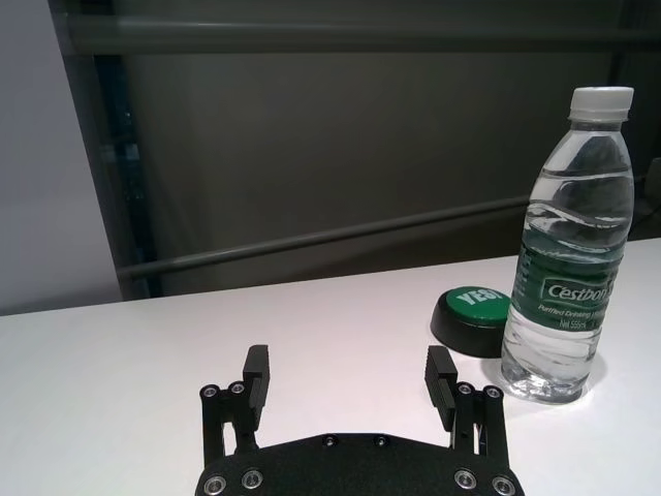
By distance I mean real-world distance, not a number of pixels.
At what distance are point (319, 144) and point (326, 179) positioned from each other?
85 millimetres

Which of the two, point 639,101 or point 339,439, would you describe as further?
point 639,101

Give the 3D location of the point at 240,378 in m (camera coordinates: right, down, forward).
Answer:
(-0.077, 0.117, 0.359)

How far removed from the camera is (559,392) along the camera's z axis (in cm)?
31.1

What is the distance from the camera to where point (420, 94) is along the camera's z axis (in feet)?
3.19

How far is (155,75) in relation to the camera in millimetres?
766

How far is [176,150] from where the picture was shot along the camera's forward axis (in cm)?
83.1

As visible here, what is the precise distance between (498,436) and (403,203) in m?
0.97

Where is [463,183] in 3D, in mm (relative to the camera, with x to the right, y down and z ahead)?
(377, -177, 1119)

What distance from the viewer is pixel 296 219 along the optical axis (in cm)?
97.9

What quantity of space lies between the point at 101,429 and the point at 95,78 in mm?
598

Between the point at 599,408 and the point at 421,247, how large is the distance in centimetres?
87.6

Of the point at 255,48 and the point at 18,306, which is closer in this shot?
the point at 18,306

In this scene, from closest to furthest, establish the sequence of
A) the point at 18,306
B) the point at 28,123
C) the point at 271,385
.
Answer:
the point at 271,385, the point at 28,123, the point at 18,306

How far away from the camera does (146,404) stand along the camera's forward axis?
0.33 meters

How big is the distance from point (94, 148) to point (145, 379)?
11.80 inches

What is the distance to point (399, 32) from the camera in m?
0.71

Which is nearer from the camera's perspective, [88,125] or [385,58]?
[88,125]

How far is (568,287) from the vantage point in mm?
272

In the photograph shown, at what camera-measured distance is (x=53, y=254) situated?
1.566ft

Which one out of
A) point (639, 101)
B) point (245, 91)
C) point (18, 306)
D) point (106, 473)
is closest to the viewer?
point (106, 473)

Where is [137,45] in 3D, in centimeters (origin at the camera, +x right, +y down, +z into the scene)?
(-26.0, -27.7, 55.2)

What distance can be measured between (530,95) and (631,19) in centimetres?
39.2
